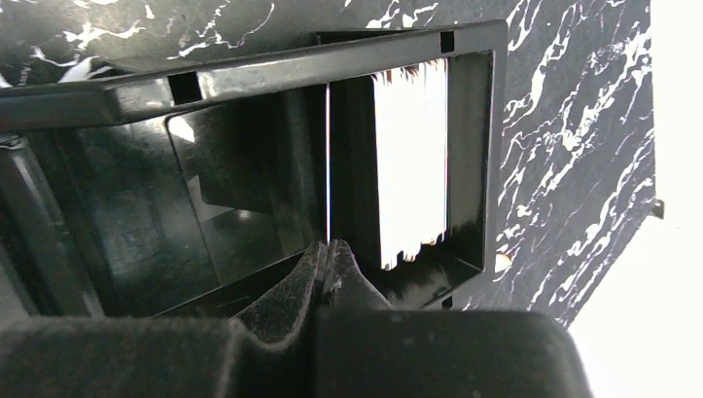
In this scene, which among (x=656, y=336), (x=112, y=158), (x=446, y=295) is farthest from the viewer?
(x=656, y=336)

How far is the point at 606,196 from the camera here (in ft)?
1.484

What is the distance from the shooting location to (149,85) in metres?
0.096

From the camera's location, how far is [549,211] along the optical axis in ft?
1.268

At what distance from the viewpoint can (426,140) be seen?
184 mm

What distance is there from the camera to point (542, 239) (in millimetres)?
394

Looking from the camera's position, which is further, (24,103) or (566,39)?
(566,39)

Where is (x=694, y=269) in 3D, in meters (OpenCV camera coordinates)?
(0.435, 0.089, 0.530)

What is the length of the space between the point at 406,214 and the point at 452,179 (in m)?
0.029

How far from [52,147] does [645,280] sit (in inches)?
25.19

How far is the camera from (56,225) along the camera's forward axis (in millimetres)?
122

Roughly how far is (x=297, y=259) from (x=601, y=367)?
450mm

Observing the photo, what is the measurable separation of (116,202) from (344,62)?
111mm

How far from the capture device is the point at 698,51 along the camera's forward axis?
1.310ft

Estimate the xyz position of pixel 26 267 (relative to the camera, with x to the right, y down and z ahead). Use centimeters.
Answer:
(-9.7, 2.0, 12.4)

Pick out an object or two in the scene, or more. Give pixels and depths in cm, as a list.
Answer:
- black tray [492,157]: 18.4 cm

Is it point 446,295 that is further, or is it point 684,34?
point 684,34

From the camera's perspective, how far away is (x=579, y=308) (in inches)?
19.82
